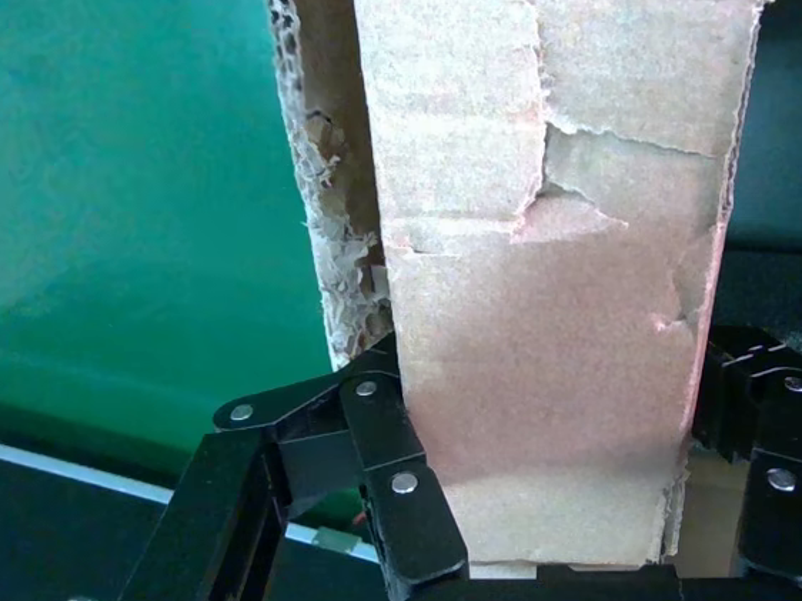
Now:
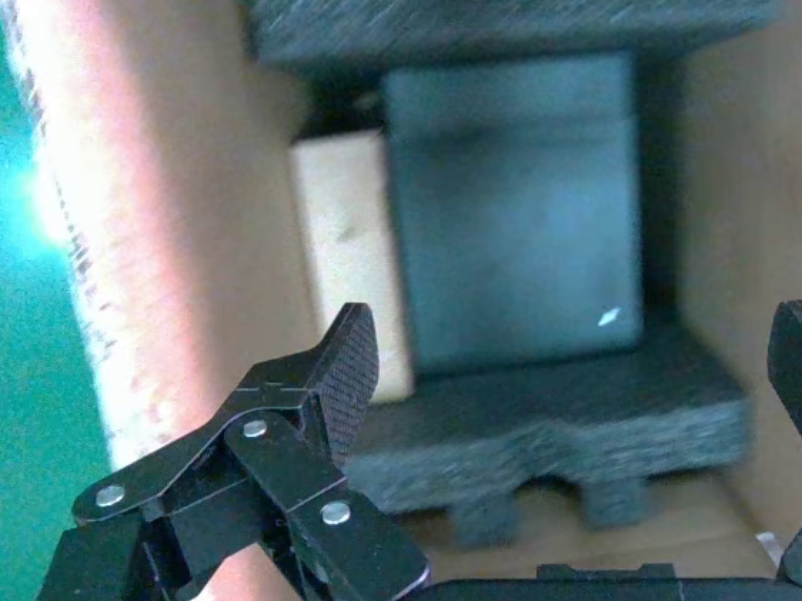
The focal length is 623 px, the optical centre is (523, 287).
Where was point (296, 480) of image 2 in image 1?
on the gripper
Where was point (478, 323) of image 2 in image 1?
[758, 188]
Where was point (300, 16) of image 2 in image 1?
out of view
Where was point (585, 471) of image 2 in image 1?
out of view
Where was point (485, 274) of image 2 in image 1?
[784, 126]
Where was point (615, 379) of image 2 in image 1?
out of view
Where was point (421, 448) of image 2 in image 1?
hidden
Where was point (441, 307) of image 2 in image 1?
hidden
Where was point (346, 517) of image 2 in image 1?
on the gripper
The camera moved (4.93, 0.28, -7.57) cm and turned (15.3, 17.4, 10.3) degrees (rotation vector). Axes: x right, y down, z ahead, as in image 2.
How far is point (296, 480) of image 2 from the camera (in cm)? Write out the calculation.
In image 1: it moves with the camera, so can't triangulate
Estimated depth ~ 9.4 cm
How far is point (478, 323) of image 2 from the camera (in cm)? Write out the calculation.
In image 1: (758, 188)
Lens distortion: small
Corrected for the turn = (758, 188) rotated by (-15.3, -17.4, -10.3) degrees = (552, 336)
Disparity in x = 552 - 478 = 74 px
Pixels from centre = 552 - 523 = 29 px
Depth = (focal length * move right - pixels from centre * move ahead) / disparity = (623 * 4.93 - 29 * (-7.57)) / 74 = (3071.39 - (-219.53)) / 74 = 3290.92 / 74 = 44.5 cm
